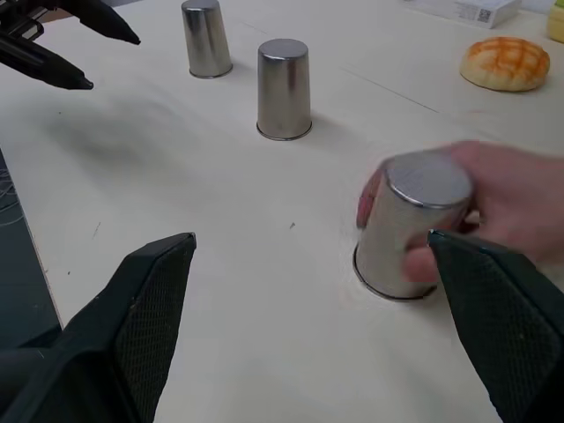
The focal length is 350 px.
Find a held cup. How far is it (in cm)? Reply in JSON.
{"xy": [411, 226], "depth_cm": 18.2}
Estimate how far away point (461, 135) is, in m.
0.34
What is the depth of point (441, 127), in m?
0.35
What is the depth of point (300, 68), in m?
0.30
